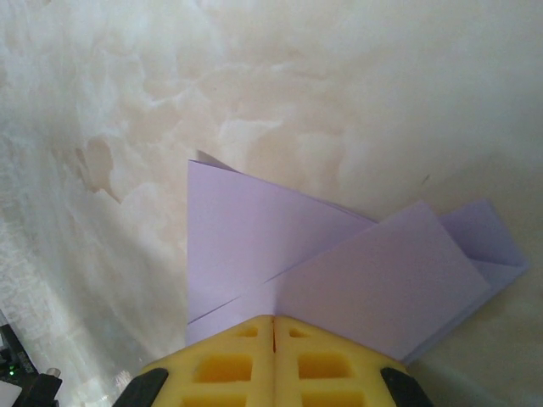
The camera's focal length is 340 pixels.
Estimate depth: the surface at (161,36). Reply in plain English.
I'd say 0.100 m.

Distance from camera to the lilac paper at (280,246): does it exceed 0.035 m? Yes or no?
Yes.

is the surface at (160,135) further away than 0.054 m from cam
Yes or no?
Yes.

Estimate the distance between the camera and the surface at (53,184). Reply in plain English.
The camera is 0.199 m from the surface at (53,184).

How far does the camera sit from the surface at (350,189)? Reply in plain English.
Around 0.070 m.

Which is the more distant of the surface at (334,211) and the surface at (4,333)? Reply in plain English.
The surface at (4,333) sits farther back.

